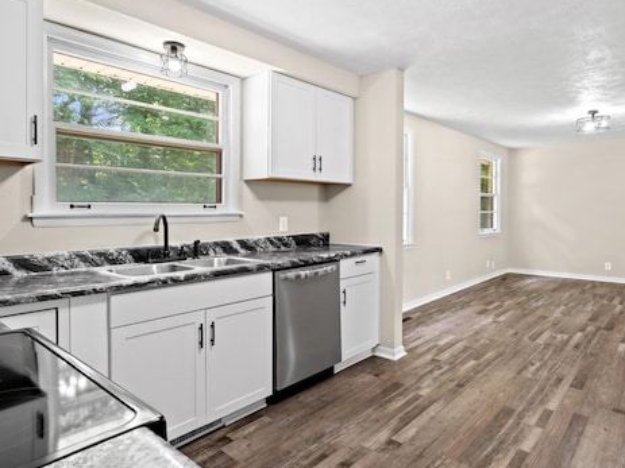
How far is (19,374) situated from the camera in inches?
37.1

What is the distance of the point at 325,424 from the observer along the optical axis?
2447 mm

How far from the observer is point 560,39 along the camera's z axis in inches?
106

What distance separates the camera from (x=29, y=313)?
69.5 inches

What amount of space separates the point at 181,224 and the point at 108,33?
1180 mm

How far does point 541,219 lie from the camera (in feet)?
23.1

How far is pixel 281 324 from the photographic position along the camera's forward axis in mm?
2717

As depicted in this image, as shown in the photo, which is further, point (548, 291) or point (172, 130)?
point (548, 291)

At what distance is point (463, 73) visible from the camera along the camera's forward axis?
3447mm

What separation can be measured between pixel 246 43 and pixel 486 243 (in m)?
5.40

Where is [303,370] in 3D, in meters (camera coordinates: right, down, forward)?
(-0.05, 0.90, 2.84)

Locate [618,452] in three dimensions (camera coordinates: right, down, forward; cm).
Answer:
(155, 110, 202)

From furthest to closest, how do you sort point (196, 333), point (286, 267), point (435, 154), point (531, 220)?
point (531, 220) > point (435, 154) > point (286, 267) > point (196, 333)

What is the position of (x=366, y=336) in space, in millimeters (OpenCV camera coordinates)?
(445, 818, 3382)

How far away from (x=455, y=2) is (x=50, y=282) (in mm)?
2504

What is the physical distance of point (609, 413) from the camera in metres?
2.40

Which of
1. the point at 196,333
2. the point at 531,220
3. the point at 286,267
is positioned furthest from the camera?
the point at 531,220

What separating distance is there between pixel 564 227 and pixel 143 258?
671cm

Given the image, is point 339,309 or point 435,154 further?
point 435,154

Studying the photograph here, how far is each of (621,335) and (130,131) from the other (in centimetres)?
453

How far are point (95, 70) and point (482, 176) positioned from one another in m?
5.89

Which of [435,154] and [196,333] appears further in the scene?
[435,154]

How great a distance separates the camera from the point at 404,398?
2.72m
